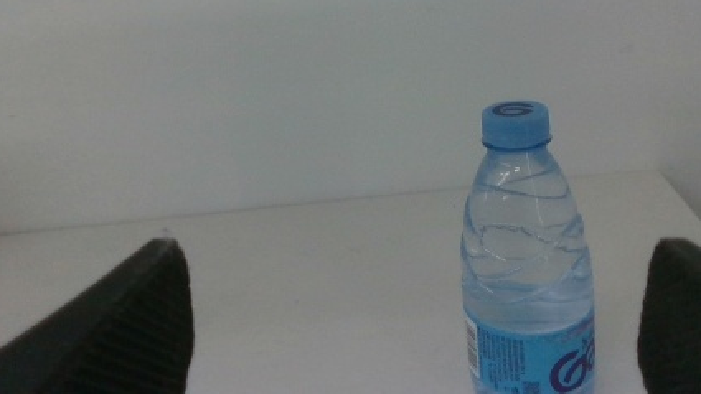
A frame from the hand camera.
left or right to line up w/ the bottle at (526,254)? Right.
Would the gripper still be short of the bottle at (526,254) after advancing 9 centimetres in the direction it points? Yes.
